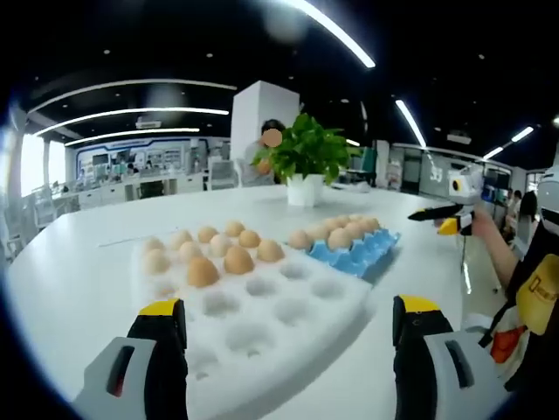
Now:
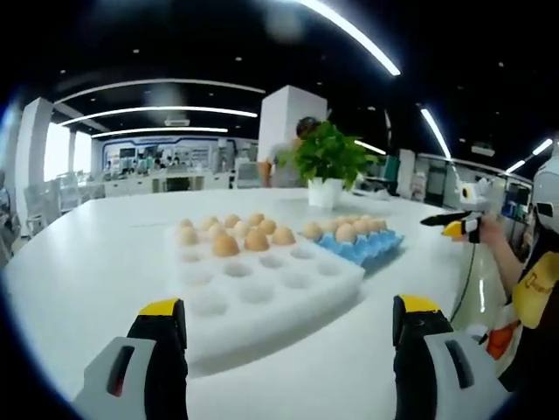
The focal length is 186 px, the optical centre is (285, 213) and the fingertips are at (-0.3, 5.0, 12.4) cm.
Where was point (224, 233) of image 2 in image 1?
[199, 253]
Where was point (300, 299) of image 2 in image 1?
[302, 340]
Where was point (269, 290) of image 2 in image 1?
[262, 331]
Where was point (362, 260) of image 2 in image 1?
[363, 270]
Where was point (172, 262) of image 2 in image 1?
[139, 297]
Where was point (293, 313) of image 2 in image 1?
[296, 360]
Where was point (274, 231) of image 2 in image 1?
[258, 245]
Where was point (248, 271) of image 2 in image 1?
[233, 305]
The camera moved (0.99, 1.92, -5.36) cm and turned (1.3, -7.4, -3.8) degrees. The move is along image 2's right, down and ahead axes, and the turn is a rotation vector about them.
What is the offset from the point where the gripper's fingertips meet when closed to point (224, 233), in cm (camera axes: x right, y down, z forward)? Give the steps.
Match in image 1: (199, 253)
Lens distortion: too large to triangulate
Estimated depth ≈ 29.8 cm
Right of the camera ≈ -10.2 cm
Down from the camera ≈ 3.4 cm
Offset = (right, down, depth) - fingertips = (-10.2, 3.4, 29.8) - (-0.3, 5.0, 12.4) = (-9.9, -1.6, 17.4) cm
Between the fingers? no
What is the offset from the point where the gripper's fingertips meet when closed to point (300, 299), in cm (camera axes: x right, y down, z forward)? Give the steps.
Match in image 1: (302, 340)
Lens distortion: too large to triangulate
Estimated depth ≈ 17.9 cm
Right of the camera ≈ 1.5 cm
Down from the camera ≈ 9.0 cm
Offset = (right, down, depth) - fingertips = (1.5, 9.0, 17.9) - (-0.3, 5.0, 12.4) = (1.8, 4.0, 5.5) cm
Between the fingers? no
